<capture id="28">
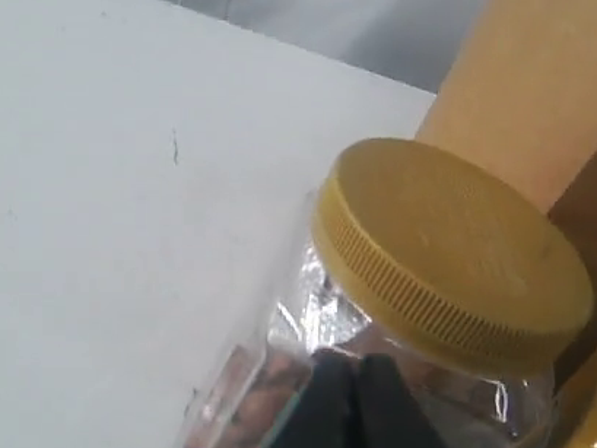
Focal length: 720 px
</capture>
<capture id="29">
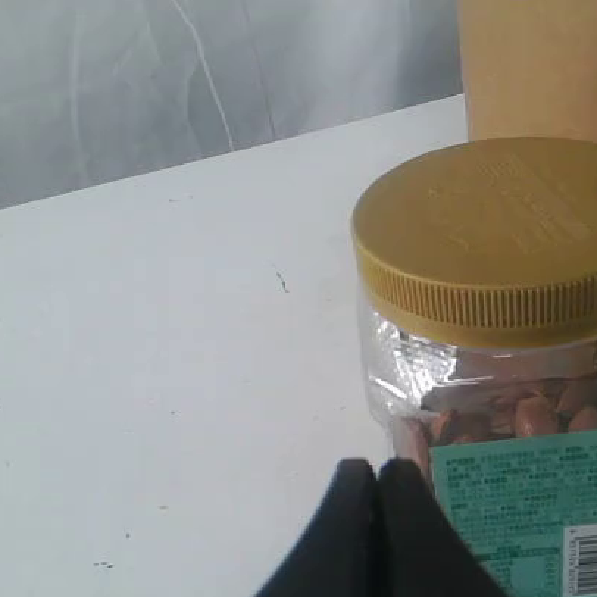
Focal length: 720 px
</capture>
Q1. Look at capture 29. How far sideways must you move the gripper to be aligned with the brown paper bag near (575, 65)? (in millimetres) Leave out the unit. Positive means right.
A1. 70

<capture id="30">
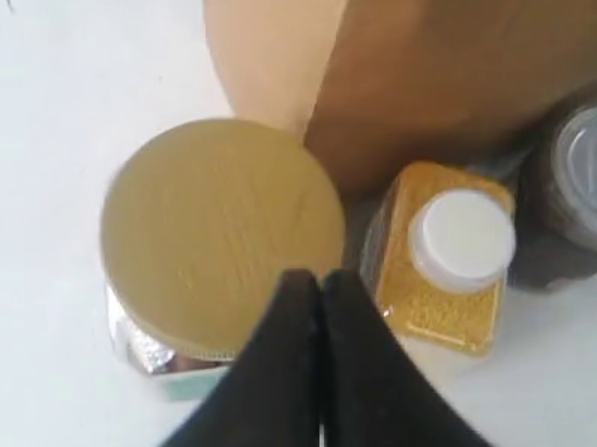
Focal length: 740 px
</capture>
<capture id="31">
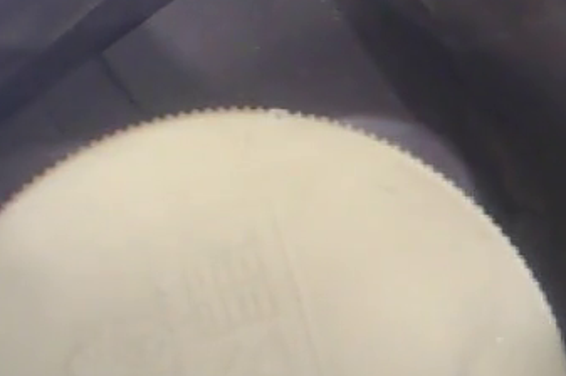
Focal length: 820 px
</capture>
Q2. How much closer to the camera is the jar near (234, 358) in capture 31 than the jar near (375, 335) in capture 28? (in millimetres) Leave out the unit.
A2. 105

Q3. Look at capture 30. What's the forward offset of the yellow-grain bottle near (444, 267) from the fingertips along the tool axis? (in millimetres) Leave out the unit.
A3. 149

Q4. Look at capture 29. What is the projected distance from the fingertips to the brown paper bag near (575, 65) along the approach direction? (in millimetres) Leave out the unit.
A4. 166

